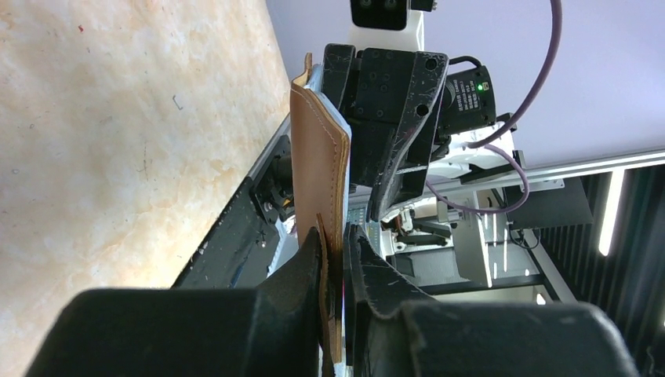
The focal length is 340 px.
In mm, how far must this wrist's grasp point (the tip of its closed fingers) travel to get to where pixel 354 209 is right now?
748

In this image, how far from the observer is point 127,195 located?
0.252m

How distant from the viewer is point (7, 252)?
172mm

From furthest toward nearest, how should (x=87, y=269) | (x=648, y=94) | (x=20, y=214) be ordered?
(x=648, y=94)
(x=87, y=269)
(x=20, y=214)

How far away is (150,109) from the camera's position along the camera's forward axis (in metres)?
0.291

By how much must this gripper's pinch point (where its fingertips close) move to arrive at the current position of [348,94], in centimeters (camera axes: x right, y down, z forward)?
(0.7, -8.6, 9.2)

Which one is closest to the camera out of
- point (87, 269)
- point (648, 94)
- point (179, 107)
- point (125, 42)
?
point (87, 269)

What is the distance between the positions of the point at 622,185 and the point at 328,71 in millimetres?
3755

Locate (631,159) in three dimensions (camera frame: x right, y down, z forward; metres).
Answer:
(0.688, -0.067, 0.784)

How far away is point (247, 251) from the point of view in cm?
41.3

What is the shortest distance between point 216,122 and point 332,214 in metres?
0.326

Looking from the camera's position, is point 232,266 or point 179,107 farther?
point 232,266

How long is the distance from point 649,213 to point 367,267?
3.682m

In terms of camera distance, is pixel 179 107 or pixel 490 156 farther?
pixel 490 156

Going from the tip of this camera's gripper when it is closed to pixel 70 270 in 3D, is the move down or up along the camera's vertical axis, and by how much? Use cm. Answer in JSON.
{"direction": "down", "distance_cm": 3.0}

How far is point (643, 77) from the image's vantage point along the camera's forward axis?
0.696 m

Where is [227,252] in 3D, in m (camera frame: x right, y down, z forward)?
(-0.122, 0.070, 0.371)

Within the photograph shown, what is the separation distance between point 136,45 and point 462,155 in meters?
0.397

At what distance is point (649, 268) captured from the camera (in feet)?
9.254

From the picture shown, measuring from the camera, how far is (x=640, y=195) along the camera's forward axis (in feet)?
9.249

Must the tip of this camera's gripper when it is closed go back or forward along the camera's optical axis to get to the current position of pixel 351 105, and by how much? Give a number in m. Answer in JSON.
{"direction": "forward", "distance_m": 0.095}

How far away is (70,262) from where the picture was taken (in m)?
0.202

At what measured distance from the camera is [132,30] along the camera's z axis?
0.283 m

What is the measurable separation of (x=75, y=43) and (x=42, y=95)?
2.01 inches

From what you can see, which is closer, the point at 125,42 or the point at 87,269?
the point at 87,269

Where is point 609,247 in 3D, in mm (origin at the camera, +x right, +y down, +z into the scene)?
(2614, 561, 3223)

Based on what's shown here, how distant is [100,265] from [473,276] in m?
1.113
